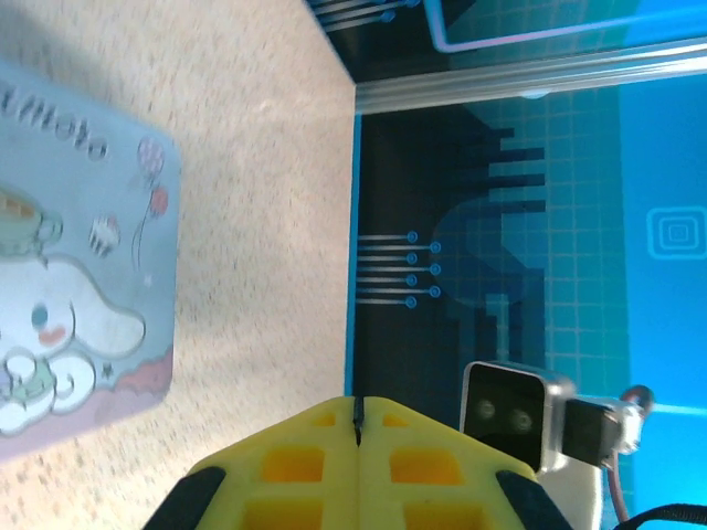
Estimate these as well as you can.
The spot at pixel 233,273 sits 38.6 centimeters from the camera.
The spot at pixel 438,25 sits 60.4 centimeters from the camera.
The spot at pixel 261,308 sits 43.0 centimeters from the camera.
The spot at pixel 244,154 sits 40.3 centimeters from the camera.
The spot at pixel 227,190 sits 37.6 centimeters from the camera.
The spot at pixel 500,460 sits 6.5 centimeters from the camera.
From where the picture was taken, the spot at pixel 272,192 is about 45.4 centimeters away.
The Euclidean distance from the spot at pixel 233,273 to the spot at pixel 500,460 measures 34.8 centimeters.
